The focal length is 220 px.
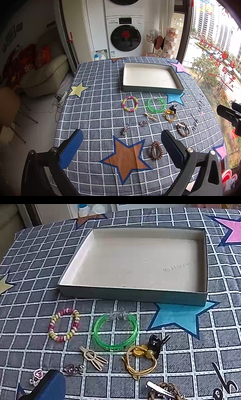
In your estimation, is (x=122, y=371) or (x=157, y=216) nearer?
(x=122, y=371)

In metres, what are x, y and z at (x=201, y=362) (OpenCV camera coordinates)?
(0.122, 0.094, 0.313)

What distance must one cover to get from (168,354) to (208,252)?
269 millimetres

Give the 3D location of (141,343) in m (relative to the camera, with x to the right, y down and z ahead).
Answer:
(0.034, 0.068, 0.357)

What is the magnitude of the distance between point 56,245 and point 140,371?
44.5 cm

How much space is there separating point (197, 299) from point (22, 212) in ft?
4.827

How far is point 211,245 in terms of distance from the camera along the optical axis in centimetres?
48.3

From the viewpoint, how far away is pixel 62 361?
0.361 m

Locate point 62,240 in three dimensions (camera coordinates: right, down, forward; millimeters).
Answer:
(-173, -177, 615)

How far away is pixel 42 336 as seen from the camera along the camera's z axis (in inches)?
16.07

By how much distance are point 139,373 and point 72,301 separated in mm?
210

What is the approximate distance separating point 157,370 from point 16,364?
264 mm

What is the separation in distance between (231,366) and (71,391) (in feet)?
0.833

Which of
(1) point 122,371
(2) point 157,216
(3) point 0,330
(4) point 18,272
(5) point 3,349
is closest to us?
(1) point 122,371

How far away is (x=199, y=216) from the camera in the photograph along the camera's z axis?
1.890 ft

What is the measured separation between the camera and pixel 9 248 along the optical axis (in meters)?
0.662

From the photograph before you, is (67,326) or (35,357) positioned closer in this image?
(35,357)

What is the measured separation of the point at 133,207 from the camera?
5.292ft

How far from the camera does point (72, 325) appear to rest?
16.07 inches

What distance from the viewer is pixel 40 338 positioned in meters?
0.405

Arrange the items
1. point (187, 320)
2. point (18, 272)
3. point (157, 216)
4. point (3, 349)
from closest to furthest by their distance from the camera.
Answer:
point (187, 320) → point (3, 349) → point (18, 272) → point (157, 216)

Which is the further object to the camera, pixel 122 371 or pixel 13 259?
pixel 13 259

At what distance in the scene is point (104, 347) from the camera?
358 millimetres
